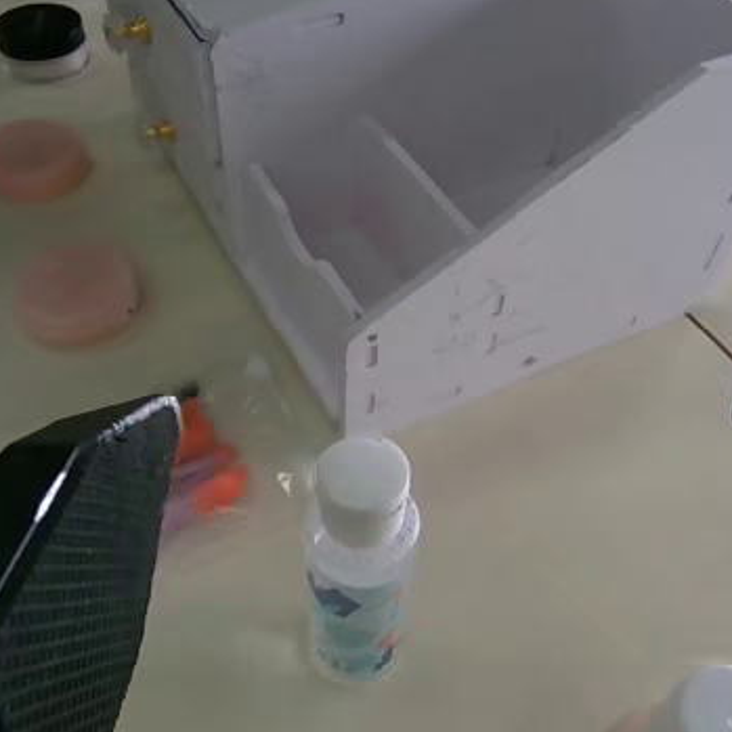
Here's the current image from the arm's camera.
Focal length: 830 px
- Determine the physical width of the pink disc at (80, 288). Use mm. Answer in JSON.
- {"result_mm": 54}
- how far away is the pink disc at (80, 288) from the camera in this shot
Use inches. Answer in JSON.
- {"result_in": 14.4}
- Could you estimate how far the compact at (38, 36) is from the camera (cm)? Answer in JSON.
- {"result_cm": 48.2}
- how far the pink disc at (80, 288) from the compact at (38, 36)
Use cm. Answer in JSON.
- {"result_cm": 20.7}
